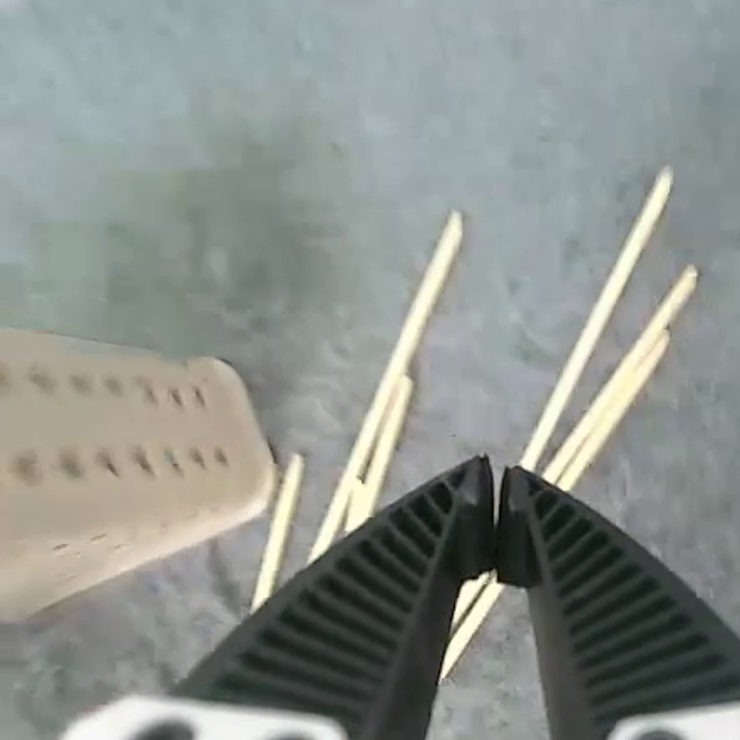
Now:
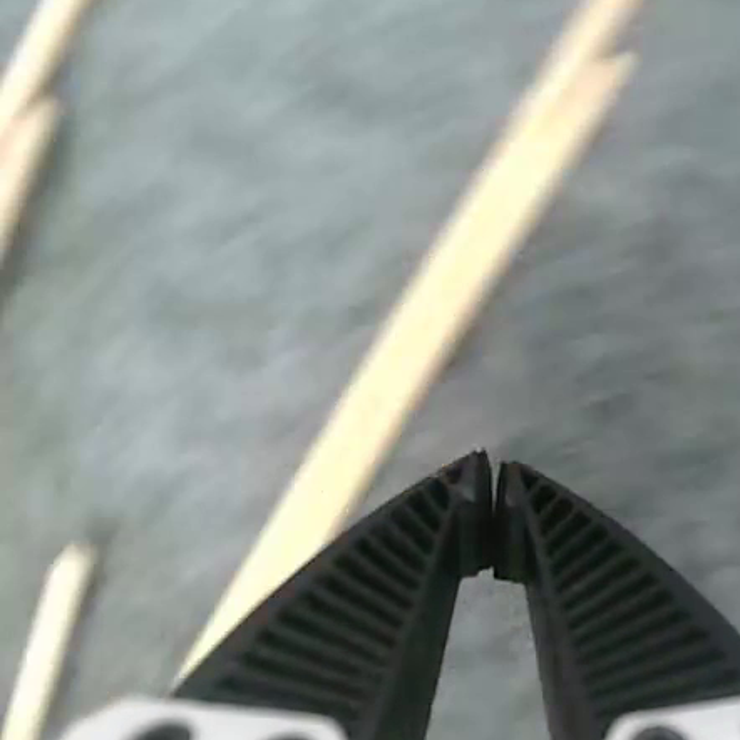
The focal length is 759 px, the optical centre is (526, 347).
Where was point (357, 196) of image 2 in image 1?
[548, 374]
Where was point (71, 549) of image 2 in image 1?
hidden
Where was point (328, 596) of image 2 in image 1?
on the gripper
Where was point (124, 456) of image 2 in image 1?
hidden
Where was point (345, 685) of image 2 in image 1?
on the gripper
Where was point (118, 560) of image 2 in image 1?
hidden
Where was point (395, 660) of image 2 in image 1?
on the gripper
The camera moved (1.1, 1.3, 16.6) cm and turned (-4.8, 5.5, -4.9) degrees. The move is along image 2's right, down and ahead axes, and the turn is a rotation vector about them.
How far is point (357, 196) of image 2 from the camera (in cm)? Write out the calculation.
Same point in image 1: (548, 374)
Lens distortion: small
Without the rotation = (548, 374) rotated by (4.8, -5.5, 4.9) degrees = (475, 309)
Disparity in x = 475 - 357 = 118 px
Pixels from centre = 475 - 526 = -51 px
Depth = (focal length * move right - pixels from centre * move ahead) / disparity = (759 * 1.1 - (-51) * 16.6) / 118 = (834.9 - (-846.6)) / 118 = 1681.5 / 118 = 14.2 cm
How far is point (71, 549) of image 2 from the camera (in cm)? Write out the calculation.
Same point in image 1: hidden, so can't triangulate
Estimated depth ≈ 14.5 cm
